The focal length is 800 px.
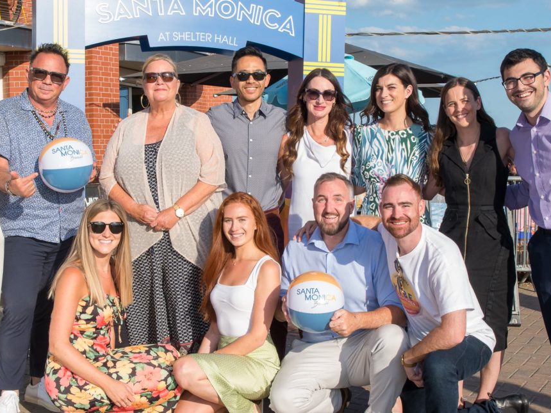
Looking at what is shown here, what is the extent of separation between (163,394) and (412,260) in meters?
1.39

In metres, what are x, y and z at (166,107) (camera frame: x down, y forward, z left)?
(-0.55, 4.46, 0.61)

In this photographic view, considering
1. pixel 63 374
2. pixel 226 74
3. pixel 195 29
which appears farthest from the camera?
pixel 226 74

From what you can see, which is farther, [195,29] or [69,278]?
[195,29]

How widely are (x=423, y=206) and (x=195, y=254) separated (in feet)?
4.08

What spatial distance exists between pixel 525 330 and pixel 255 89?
3.98 metres

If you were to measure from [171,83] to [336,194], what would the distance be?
3.73 ft

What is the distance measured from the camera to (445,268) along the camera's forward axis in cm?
367

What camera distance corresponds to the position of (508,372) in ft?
18.9

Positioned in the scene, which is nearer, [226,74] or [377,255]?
[377,255]

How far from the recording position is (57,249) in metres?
4.54

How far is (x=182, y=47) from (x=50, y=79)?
16.3 feet

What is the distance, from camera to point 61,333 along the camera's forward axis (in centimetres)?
392

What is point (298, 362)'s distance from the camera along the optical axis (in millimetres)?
4032

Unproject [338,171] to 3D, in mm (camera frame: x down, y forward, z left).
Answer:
(-200, 4581, -356)

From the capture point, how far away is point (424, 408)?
12.9ft

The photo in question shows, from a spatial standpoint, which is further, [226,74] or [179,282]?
[226,74]

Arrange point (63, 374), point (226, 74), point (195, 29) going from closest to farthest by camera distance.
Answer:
point (63, 374) < point (195, 29) < point (226, 74)

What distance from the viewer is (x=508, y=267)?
172 inches

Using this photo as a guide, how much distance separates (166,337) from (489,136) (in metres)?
2.04

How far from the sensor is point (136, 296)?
4.41 meters

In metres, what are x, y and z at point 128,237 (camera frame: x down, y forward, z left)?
(0.16, 4.28, 0.79)

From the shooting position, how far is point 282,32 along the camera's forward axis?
383 inches
